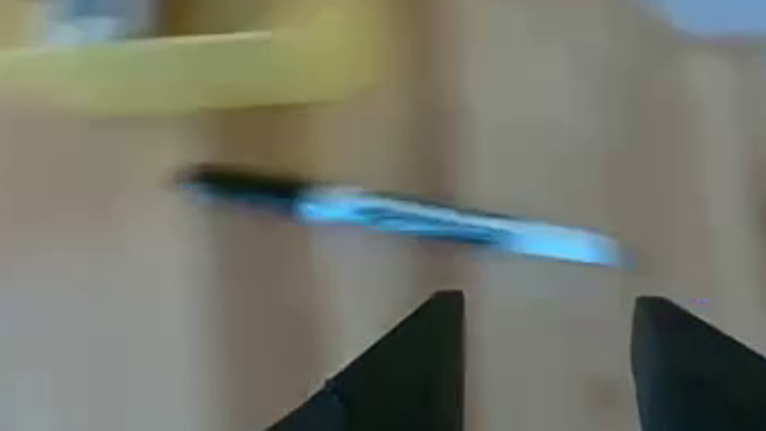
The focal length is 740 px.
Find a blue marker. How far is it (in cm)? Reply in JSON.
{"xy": [315, 201], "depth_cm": 24.0}
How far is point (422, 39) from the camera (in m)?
0.25
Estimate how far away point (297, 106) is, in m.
0.25
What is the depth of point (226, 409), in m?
0.23
